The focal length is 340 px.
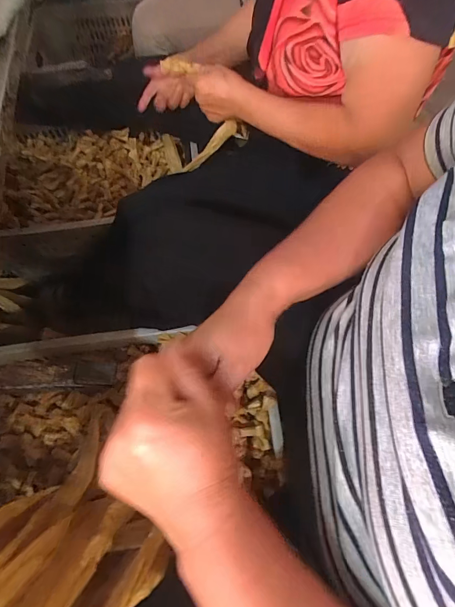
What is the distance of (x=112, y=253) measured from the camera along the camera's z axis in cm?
81.2

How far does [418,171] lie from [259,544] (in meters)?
0.32

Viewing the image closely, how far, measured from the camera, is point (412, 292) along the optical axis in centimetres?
17.4

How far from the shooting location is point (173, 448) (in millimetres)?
218

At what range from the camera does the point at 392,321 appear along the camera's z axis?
0.17 metres

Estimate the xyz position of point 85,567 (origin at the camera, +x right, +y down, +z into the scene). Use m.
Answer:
(-0.144, 0.269, 0.371)

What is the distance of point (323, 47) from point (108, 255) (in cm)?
60.0

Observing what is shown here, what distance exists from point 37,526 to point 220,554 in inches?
10.07

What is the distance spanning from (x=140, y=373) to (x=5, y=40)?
601mm

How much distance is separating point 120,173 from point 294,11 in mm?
504

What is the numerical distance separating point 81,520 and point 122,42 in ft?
4.58

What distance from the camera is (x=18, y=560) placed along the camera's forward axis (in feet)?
1.07

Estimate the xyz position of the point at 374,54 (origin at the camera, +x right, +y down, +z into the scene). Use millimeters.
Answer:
(188, -318, 414)

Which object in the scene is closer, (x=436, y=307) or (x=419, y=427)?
(x=419, y=427)

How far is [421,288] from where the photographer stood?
17.4 cm

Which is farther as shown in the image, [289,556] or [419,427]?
[289,556]

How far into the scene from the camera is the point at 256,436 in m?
0.53

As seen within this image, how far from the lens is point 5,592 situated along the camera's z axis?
11.87 inches

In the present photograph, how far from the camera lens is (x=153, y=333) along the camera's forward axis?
0.61 metres

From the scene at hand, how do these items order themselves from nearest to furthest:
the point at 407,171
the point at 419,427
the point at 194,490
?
the point at 419,427 → the point at 194,490 → the point at 407,171

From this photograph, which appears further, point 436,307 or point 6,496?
point 6,496

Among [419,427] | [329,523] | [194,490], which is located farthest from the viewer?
[329,523]

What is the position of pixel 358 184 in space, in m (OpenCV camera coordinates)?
(0.130, -0.118, 0.327)
